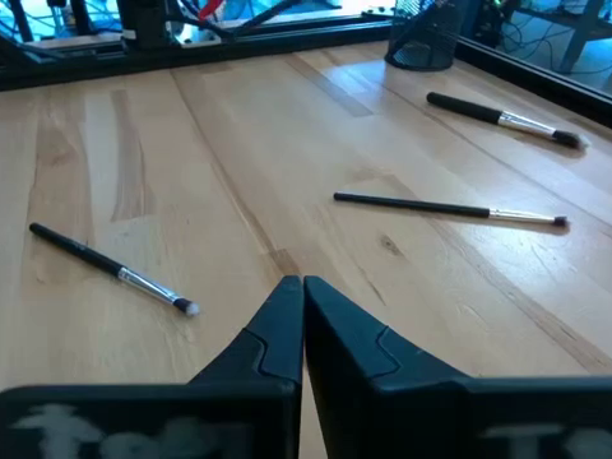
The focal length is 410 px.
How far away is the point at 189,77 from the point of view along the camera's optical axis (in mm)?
465

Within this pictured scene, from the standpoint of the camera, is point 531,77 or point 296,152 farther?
point 531,77

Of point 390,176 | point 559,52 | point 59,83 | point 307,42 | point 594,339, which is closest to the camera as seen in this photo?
point 594,339

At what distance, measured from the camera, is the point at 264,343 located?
6.9 cm

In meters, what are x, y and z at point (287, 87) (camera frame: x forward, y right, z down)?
(0.450, -0.021, -0.155)

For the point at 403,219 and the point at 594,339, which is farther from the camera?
the point at 403,219

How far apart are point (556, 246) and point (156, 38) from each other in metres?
0.450

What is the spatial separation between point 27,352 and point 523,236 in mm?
291

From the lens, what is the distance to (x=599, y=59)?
3.057m

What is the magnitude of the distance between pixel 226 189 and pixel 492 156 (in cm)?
21.8

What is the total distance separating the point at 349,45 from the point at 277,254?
0.416 m

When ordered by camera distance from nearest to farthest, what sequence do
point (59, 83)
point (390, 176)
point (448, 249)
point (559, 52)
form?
point (448, 249), point (390, 176), point (59, 83), point (559, 52)

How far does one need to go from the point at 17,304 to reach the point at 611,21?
3716 mm

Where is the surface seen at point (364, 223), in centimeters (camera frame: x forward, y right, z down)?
(27.7, 3.7, -0.4)

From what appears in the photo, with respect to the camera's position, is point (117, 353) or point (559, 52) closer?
point (117, 353)

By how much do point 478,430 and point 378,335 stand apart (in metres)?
0.036

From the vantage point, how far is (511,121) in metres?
0.387

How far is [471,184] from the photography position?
1.046 feet

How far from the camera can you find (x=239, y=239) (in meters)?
0.260

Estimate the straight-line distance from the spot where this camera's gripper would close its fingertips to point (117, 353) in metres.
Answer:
0.130

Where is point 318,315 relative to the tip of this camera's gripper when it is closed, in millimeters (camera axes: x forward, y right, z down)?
(-24, 2, 0)

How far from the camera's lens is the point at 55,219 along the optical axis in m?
0.264

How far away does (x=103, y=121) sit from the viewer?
1.222 feet

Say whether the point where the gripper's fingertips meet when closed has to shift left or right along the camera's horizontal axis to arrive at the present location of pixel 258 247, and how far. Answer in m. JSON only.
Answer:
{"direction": "left", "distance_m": 0.030}

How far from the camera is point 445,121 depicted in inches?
15.68

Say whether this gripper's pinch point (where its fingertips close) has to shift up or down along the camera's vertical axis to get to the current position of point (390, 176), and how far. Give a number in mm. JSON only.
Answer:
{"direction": "up", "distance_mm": 58}

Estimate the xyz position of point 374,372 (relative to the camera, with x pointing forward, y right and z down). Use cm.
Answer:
(6.2, 1.0, 2.1)
